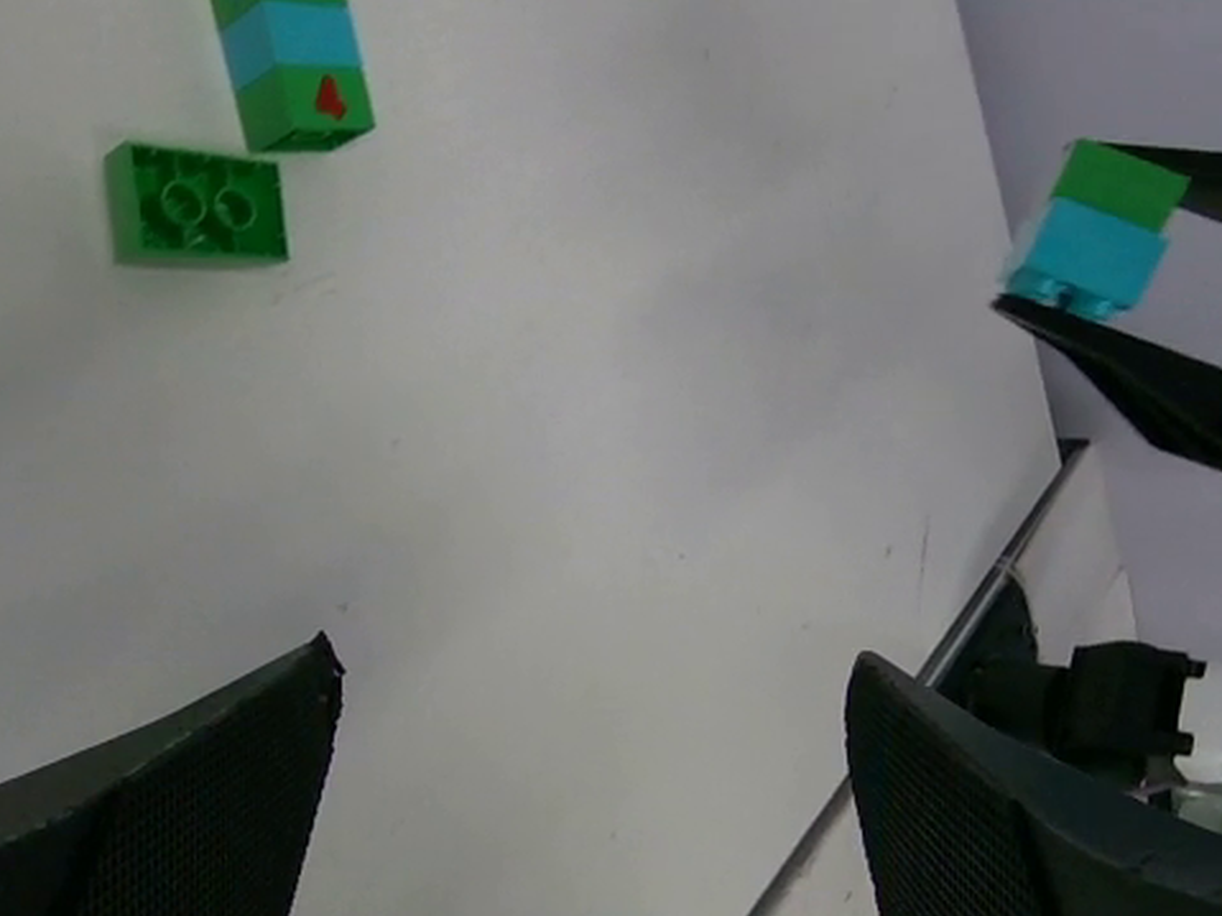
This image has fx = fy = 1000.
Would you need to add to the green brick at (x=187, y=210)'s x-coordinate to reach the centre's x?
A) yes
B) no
A
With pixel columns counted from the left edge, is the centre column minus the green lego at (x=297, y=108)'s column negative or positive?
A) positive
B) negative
A
